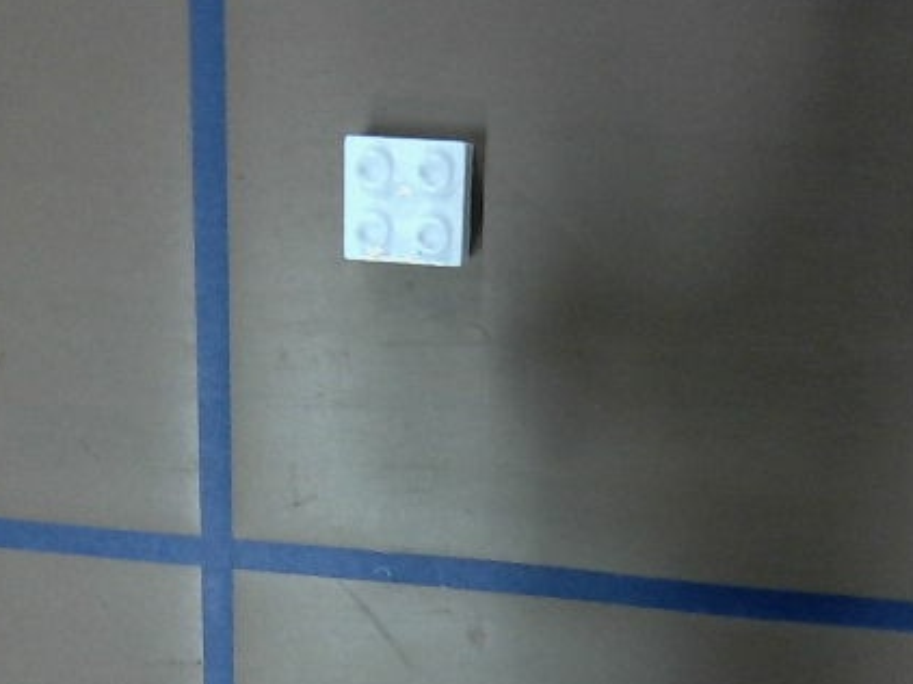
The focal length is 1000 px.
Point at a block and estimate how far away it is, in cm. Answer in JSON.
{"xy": [409, 202], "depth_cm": 26.5}
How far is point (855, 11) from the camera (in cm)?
26.0
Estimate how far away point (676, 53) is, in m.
0.267
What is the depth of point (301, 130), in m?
0.283
